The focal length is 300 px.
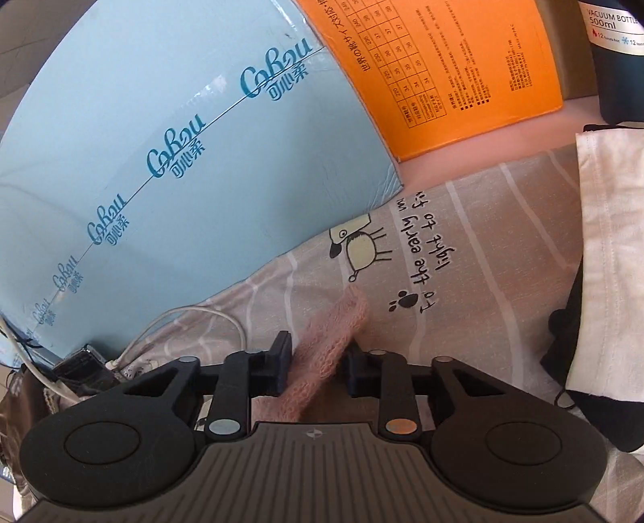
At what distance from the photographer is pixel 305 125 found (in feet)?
0.631

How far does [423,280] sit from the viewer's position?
0.597ft

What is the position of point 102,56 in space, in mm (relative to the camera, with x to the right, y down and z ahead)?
(-139, -141, 125)

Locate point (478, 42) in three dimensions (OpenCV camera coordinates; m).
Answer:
(0.140, -0.189, 0.168)

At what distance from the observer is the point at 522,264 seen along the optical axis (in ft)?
0.472

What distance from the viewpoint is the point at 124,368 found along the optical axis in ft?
0.941

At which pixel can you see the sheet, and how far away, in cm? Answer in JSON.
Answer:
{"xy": [462, 281], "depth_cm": 16.3}

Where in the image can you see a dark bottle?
[616,60]

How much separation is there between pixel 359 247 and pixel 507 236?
0.349 ft

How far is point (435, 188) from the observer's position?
0.204 m

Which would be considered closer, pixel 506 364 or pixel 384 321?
pixel 506 364

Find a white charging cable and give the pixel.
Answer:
(183, 307)

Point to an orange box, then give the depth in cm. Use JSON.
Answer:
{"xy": [450, 72], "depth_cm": 19.7}

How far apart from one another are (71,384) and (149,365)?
0.650 feet

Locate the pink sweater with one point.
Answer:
(333, 334)

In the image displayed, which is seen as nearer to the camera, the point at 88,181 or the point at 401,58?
the point at 88,181

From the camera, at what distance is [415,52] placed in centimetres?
19.1

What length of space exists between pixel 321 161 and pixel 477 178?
0.388 feet

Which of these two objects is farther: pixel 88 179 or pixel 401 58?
pixel 401 58

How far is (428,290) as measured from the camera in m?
0.174

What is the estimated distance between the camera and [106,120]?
0.507 feet

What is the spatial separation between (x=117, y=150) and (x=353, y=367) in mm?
206
